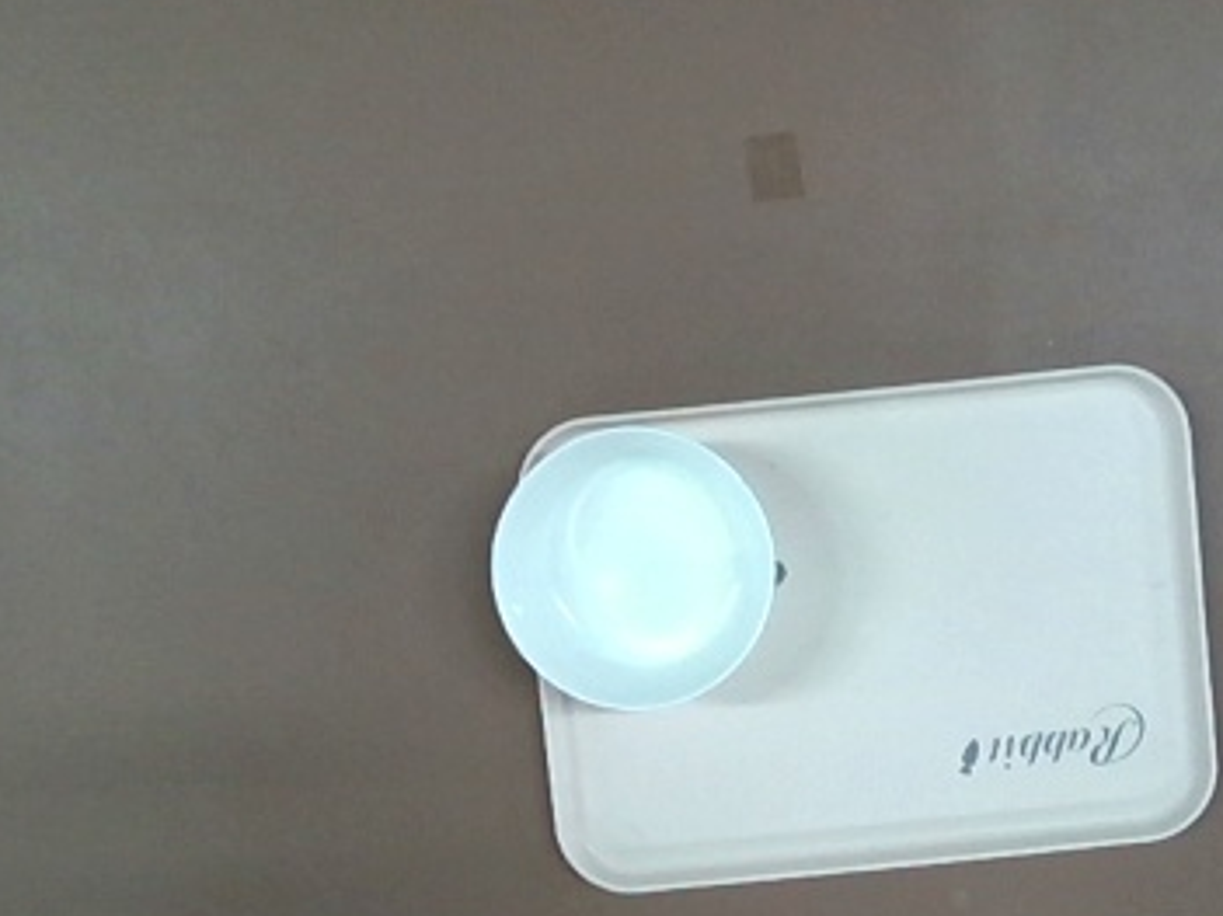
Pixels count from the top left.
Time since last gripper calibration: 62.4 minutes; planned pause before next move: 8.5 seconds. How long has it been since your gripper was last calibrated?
It has been 62.4 minutes since my gripper was last calibrated.
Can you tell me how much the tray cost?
I can't tell what the tray cost from what I can see.
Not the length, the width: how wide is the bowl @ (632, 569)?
0.12 m
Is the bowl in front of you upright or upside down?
The bowl is upright, with its open side facing up.
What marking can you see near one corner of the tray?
The word "Rabbit" in dark, fancy lettering
